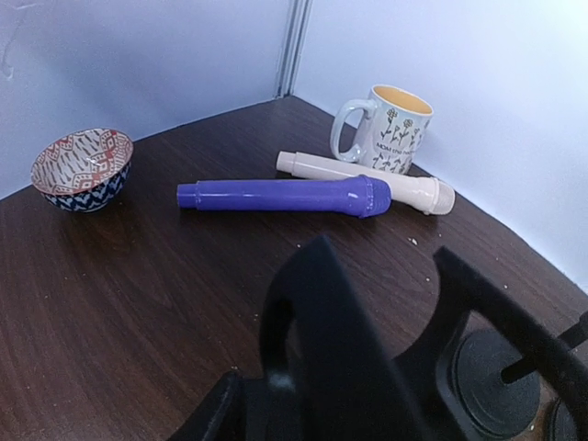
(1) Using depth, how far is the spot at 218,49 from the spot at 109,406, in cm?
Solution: 51.7 centimeters.
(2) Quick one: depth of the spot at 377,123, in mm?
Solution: 362 millimeters.
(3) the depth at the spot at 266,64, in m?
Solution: 0.570 meters.
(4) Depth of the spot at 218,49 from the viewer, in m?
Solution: 0.465 meters.
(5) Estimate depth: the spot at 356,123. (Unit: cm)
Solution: 56.7 centimeters.
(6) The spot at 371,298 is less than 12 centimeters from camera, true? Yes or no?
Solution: No.
